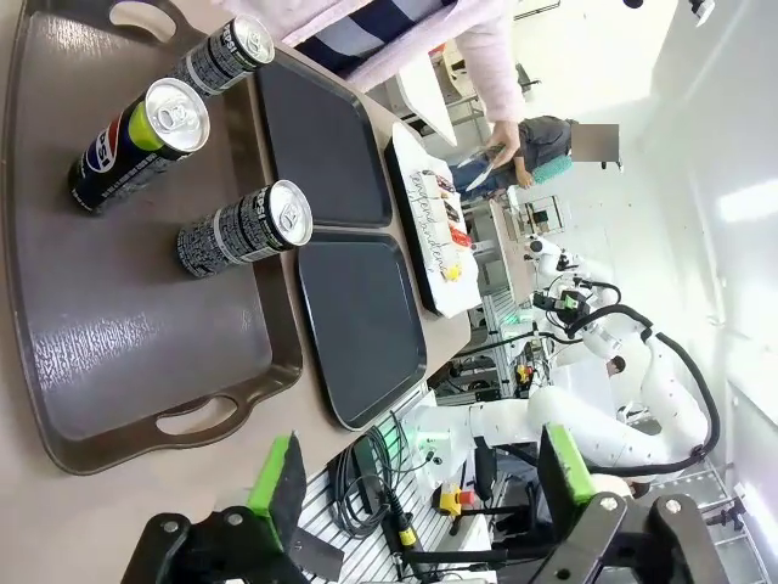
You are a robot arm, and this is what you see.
required jaw opening for one of the cans = 48 millimetres.
the cans distance from lens = 312 millimetres.
